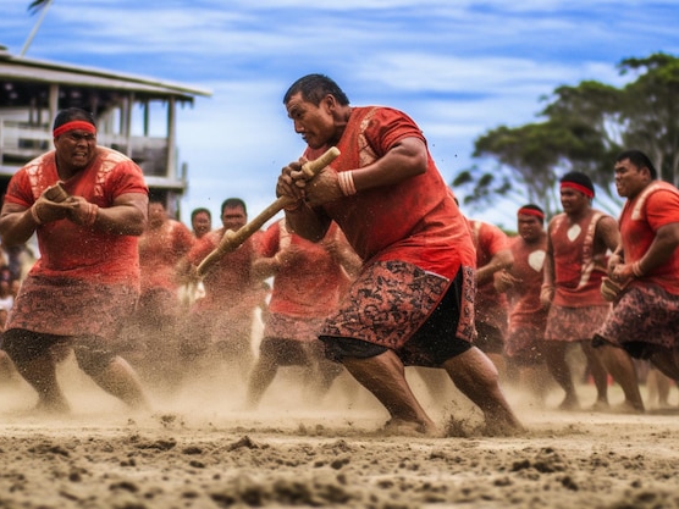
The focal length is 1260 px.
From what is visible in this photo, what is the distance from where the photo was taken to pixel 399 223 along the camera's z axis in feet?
19.2

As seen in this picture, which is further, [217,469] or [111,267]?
[111,267]

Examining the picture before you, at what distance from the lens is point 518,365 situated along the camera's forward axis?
11310mm

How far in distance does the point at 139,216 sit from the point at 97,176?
38 centimetres

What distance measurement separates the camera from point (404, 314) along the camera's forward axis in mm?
5705

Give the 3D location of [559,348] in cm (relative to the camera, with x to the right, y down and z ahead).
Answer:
(187, 80, 1067)

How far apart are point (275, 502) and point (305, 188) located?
2464mm

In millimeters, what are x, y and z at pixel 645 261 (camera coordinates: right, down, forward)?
(2099, 50, 8603)

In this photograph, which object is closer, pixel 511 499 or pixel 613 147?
pixel 511 499

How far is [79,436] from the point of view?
591cm

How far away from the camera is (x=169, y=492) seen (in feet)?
11.7

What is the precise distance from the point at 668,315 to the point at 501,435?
128 inches

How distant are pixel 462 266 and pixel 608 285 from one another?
3.45m

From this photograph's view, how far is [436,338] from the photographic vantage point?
5.94m

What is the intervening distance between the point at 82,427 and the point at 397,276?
6.58 ft

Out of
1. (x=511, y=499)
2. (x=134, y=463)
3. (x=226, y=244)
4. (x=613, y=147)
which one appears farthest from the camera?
(x=613, y=147)

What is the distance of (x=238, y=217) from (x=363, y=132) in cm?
468

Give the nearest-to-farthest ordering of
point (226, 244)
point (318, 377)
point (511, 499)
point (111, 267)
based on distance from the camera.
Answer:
1. point (511, 499)
2. point (226, 244)
3. point (111, 267)
4. point (318, 377)

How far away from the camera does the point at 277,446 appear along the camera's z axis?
5.17 metres

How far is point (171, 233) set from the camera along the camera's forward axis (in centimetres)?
1114

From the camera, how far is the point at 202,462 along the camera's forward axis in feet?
14.2

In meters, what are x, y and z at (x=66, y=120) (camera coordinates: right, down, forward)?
(-1.63, -0.80, 7.51)

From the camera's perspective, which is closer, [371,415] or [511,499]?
[511,499]
